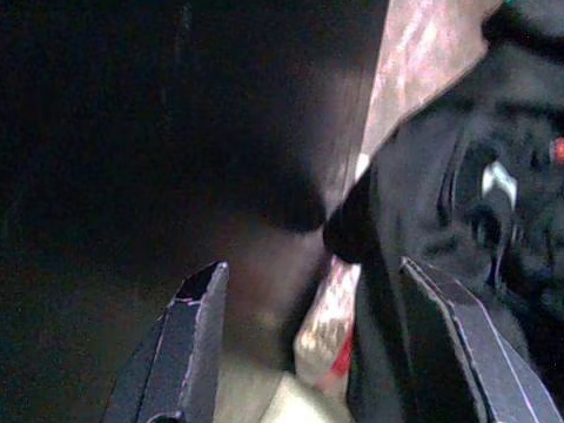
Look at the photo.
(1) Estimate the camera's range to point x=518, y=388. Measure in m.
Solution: 0.073 m from the camera.
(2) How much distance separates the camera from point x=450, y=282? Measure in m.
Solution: 0.096 m from the camera.
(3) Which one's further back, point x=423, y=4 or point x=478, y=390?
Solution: I think point x=423, y=4.
